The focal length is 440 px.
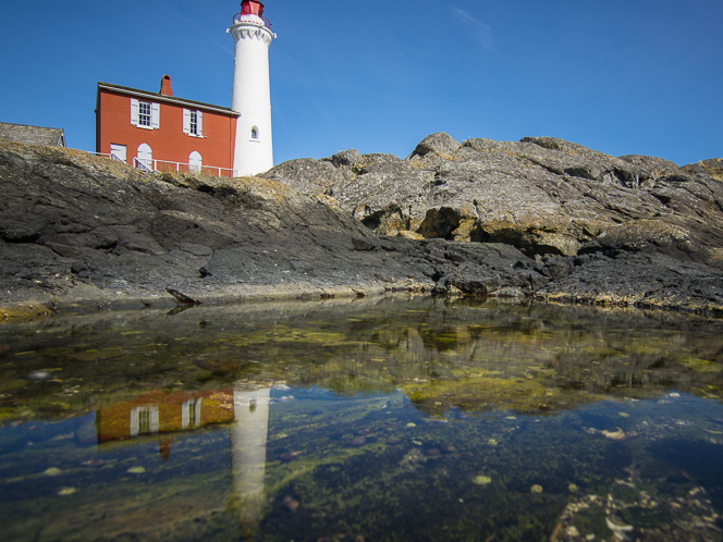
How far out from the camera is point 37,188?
10700mm

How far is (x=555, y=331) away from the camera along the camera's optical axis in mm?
6459

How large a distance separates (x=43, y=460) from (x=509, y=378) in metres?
3.25

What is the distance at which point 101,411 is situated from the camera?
3.03 meters

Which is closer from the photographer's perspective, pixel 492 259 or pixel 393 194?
pixel 492 259

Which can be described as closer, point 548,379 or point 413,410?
point 413,410

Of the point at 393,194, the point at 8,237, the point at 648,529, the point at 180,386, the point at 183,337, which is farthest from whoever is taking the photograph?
the point at 393,194

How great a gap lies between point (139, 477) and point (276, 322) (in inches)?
189

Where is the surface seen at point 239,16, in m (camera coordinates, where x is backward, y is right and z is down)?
(-26.01, -6.83, -14.53)

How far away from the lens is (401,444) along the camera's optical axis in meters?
2.49

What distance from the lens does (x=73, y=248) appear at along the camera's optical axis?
9.72 metres

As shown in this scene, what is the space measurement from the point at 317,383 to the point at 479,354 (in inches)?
79.6

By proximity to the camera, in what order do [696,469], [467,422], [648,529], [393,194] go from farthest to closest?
[393,194] → [467,422] → [696,469] → [648,529]

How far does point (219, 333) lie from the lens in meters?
5.89

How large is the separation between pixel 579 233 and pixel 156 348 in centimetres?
1562

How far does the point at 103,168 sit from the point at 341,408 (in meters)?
11.5

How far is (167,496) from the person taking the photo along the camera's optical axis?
2.00 m

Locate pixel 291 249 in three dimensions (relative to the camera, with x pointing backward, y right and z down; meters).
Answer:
(-12.96, -1.96, -0.61)

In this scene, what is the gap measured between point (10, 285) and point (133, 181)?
4.94 meters

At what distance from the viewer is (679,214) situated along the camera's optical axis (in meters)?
16.7

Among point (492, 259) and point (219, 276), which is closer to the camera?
point (219, 276)

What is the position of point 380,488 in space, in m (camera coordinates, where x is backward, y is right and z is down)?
(-2.02, 0.10, 1.01)

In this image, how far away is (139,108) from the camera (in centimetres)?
2055
